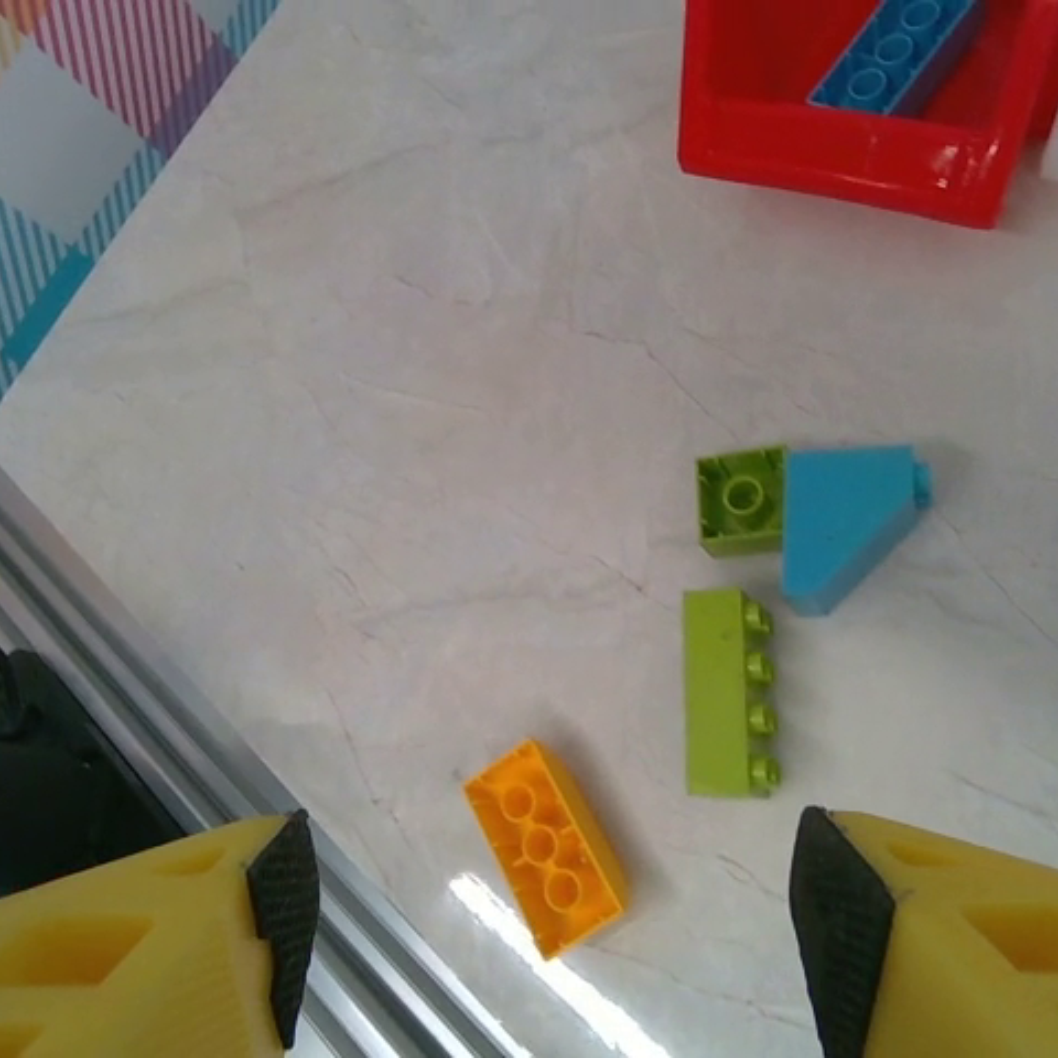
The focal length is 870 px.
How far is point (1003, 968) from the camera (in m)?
0.060
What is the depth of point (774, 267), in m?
0.337
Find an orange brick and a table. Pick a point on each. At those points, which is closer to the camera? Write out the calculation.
Orange brick: at (545, 849), depth ~ 28.9 cm
Table: at (395, 400), depth ~ 39.8 cm
Depths: 28.9 < 39.8
Closer to the camera: orange brick
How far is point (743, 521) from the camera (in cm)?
29.0
